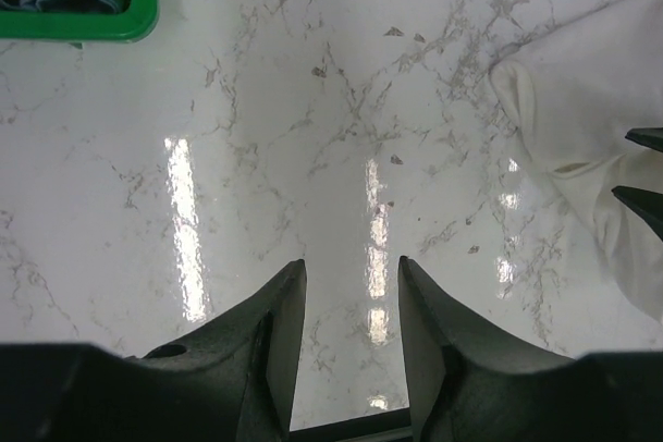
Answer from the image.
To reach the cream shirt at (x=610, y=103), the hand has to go right.
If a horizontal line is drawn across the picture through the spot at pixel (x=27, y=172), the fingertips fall below it.
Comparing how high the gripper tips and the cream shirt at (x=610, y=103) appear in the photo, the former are lower.
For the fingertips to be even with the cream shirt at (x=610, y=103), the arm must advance 17.6 centimetres.
